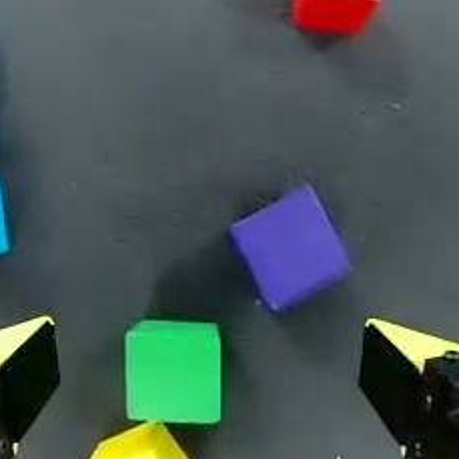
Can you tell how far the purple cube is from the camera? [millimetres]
129 millimetres
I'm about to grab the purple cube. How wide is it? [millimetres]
29 millimetres
